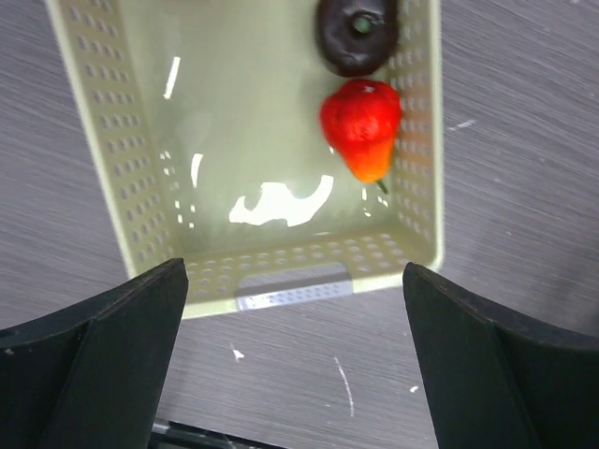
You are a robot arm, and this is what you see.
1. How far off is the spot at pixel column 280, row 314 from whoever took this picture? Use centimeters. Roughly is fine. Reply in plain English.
The z-distance from the camera to the spot at pixel column 280, row 314 is 35 cm.
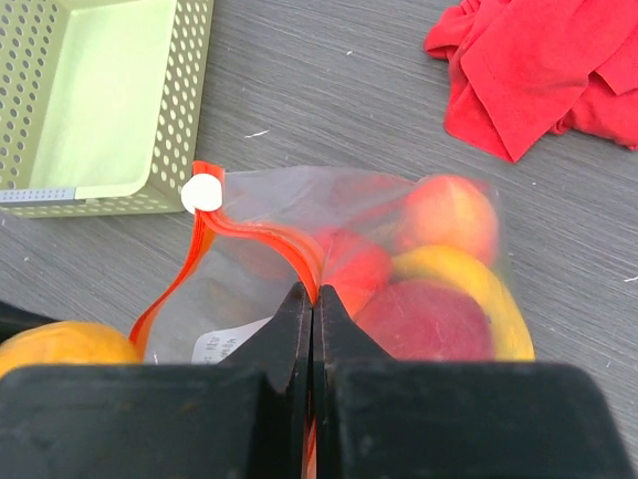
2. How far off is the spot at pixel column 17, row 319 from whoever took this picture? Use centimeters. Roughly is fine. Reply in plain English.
The z-distance from the camera to the spot at pixel column 17, row 319 is 16 cm.
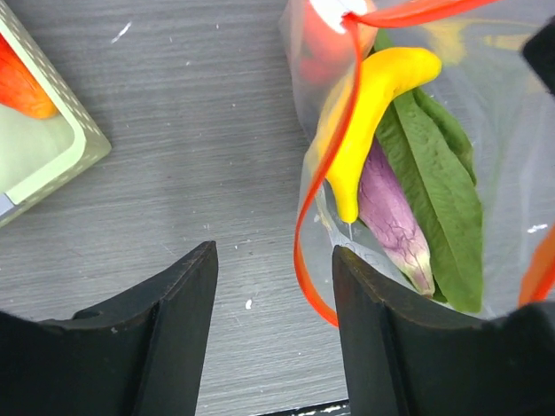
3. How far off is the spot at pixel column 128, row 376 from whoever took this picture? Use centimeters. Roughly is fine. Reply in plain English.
The z-distance from the camera to the spot at pixel column 128, row 376 is 6 cm.
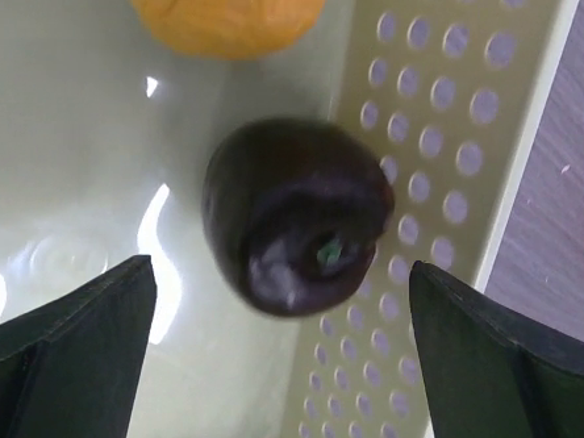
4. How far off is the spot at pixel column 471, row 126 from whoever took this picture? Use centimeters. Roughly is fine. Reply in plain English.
The z-distance from the camera to the spot at pixel column 471, row 126 is 14 cm.
